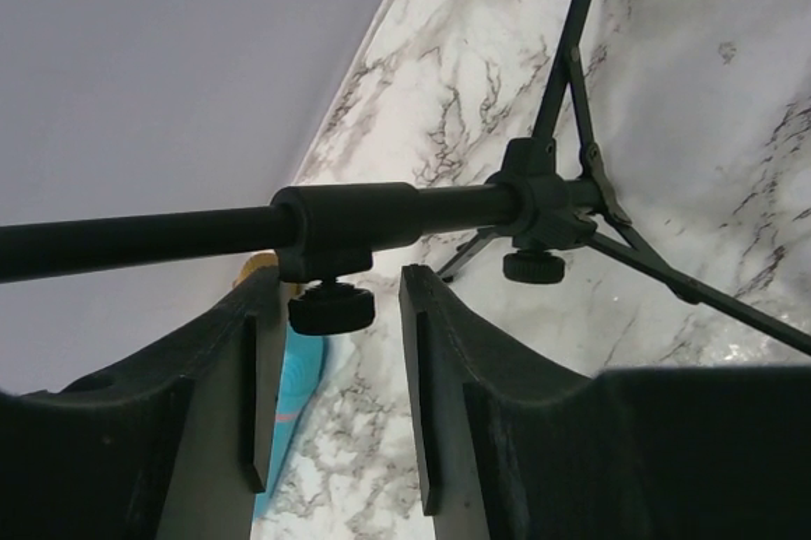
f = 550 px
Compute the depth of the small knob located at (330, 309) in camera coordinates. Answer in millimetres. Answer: 133
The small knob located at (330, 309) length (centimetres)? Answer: 2.1
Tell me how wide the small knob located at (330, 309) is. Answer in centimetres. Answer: 1.4
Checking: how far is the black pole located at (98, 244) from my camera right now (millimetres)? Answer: 104
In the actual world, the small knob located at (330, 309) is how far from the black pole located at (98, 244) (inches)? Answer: 2.1
